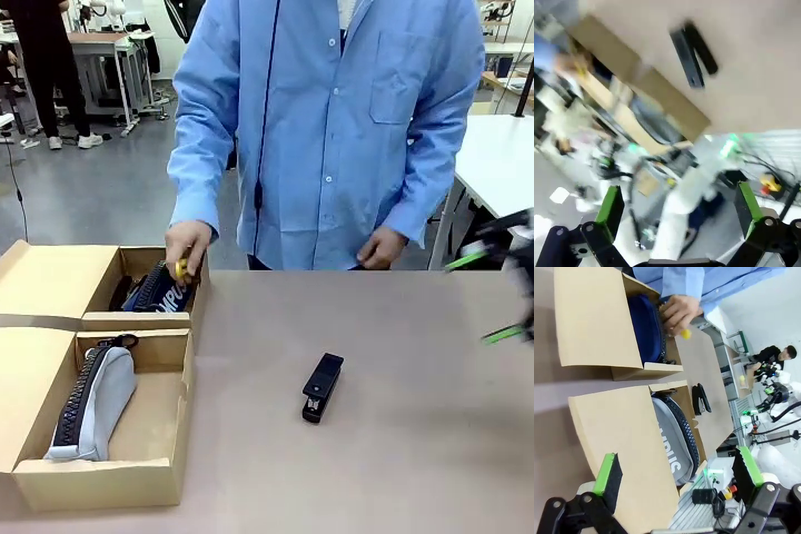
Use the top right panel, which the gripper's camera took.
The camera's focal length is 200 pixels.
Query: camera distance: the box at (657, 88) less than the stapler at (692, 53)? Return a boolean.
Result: False
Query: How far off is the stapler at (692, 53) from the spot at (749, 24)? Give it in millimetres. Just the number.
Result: 107
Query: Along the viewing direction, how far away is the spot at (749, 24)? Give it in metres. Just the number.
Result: 0.245
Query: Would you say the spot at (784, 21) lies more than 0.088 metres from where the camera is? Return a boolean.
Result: True
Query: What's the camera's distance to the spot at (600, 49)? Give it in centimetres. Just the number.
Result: 49.9
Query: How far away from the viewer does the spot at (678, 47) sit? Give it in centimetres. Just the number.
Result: 32.9
